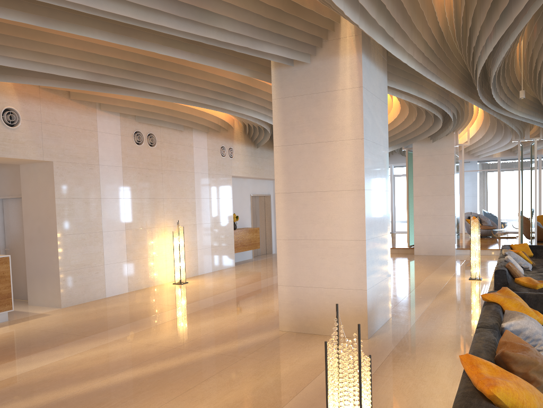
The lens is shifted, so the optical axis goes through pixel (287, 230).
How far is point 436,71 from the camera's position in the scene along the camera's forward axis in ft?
22.9

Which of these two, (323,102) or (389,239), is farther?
(389,239)

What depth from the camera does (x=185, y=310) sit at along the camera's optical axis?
25.9ft

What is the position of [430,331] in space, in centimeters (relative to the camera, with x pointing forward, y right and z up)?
(618, 188, -132)

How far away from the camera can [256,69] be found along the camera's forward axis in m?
6.53

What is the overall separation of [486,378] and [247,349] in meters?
3.38

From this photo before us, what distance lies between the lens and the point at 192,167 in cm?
1179

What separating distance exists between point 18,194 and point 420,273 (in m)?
8.78

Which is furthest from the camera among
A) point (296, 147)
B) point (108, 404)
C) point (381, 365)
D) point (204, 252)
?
point (204, 252)

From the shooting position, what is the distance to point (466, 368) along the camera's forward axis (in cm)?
302

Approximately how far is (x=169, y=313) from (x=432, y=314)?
418cm

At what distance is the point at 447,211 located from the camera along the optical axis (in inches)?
572

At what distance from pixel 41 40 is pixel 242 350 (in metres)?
4.41

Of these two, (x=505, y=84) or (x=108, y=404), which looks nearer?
(x=108, y=404)

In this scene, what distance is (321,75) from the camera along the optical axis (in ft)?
19.5

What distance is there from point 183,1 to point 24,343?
4.73 meters

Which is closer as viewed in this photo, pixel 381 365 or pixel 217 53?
pixel 381 365

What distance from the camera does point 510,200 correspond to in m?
20.7

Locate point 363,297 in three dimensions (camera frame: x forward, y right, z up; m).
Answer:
(5.90, 0.95, -0.83)

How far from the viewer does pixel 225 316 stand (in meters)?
7.36

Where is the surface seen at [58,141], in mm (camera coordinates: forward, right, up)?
(8322, -4065, 1593)

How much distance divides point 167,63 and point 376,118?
10.4ft

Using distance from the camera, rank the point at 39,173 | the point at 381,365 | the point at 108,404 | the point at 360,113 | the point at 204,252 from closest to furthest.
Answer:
the point at 108,404
the point at 381,365
the point at 360,113
the point at 39,173
the point at 204,252
